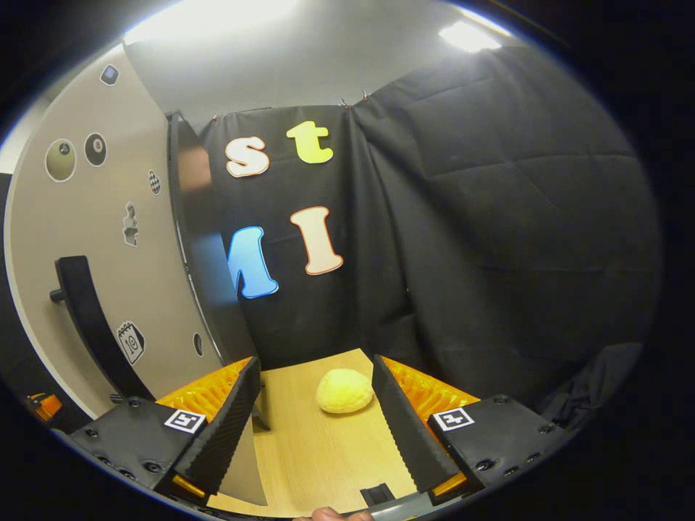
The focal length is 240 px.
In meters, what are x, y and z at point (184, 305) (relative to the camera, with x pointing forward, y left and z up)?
(0.294, 0.253, -0.081)

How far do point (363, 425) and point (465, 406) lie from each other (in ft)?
1.99

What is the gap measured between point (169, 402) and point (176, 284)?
0.29 metres

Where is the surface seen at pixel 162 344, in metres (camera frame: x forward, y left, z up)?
(0.188, 0.210, -0.112)

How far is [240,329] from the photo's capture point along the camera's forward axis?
56.2 centimetres

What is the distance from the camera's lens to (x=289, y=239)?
2.951 ft

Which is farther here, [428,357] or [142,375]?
[428,357]

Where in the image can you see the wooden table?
(313, 449)

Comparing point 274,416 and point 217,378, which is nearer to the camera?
point 217,378

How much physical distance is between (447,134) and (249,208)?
33.08 inches

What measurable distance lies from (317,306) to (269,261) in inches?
11.21

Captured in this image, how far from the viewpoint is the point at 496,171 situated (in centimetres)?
60.5

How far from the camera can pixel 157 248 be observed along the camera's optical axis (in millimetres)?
240

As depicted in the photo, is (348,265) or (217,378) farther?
(348,265)

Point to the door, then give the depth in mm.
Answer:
(118, 239), 148 mm

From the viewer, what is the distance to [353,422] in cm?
50.1

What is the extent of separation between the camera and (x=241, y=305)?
2.640ft

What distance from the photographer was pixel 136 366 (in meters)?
0.12

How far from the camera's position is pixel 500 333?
645 mm
